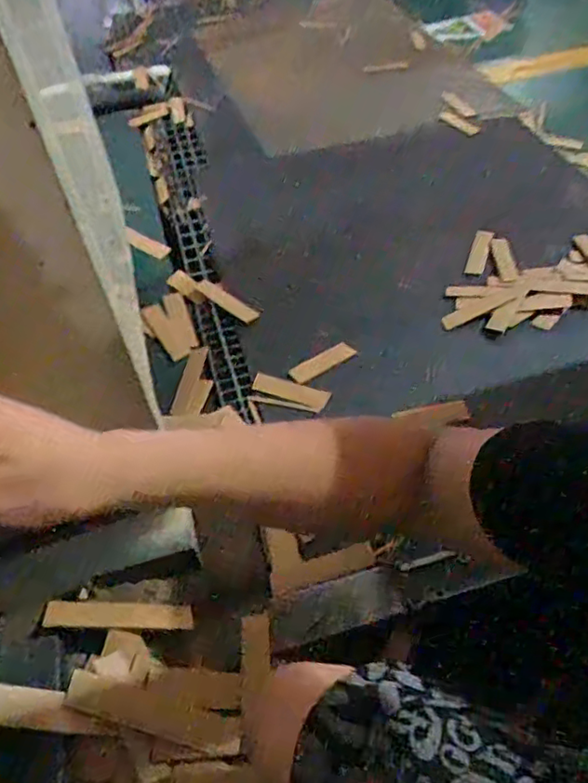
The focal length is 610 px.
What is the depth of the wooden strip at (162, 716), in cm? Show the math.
Opposite edges: (68, 687), (239, 738)
Physical span ≈ 22.2 cm
Span in pixels = √((239 − 68)² + (738 − 687)²) = 178 px
Depth = focal length × physical span ÷ span in pixels = 610 × 22.2 ÷ 178 = 76.1 cm
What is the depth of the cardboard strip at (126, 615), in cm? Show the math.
Opposite edges: (43, 614), (193, 618)
Physical span ≈ 20.1 cm
Span in pixels = √((193 − 43)² + (618 − 614)²) = 150 px
Depth = focal length × physical span ÷ span in pixels = 610 × 20.1 ÷ 150 = 81.7 cm
